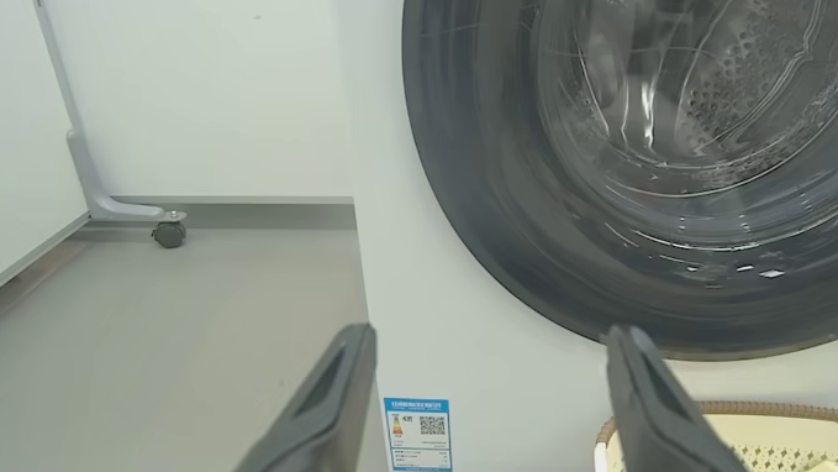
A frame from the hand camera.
Prompt: Give me the width of the blue label sticker near (416, 414), please.
Response: 2.5 inches.

Prompt: Quick check: how far is the washing machine near (739, 47) from the basket near (783, 436)?
Response: 14.5 inches.

